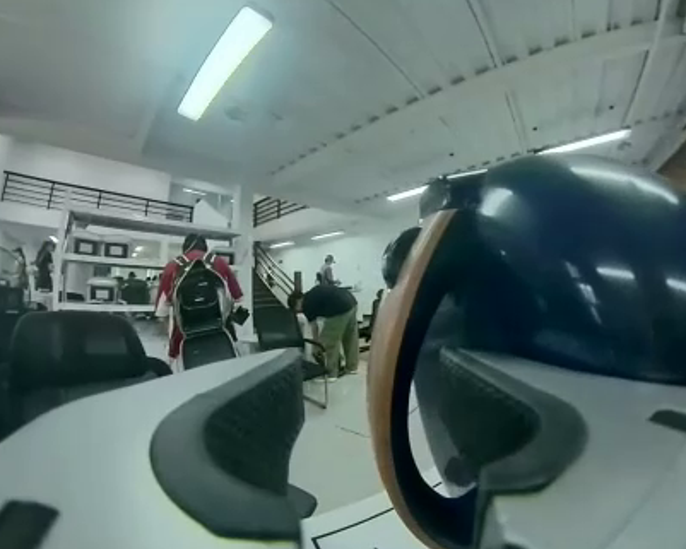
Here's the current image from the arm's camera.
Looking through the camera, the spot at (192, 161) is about 9.4 feet away.
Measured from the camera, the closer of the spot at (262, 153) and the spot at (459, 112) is the spot at (459, 112).
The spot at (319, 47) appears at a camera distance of 4.6 feet.
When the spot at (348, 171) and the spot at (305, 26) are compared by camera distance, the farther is the spot at (348, 171).
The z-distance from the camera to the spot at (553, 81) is 4.8 feet.
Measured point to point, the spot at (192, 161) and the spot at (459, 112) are 10.6 feet apart.
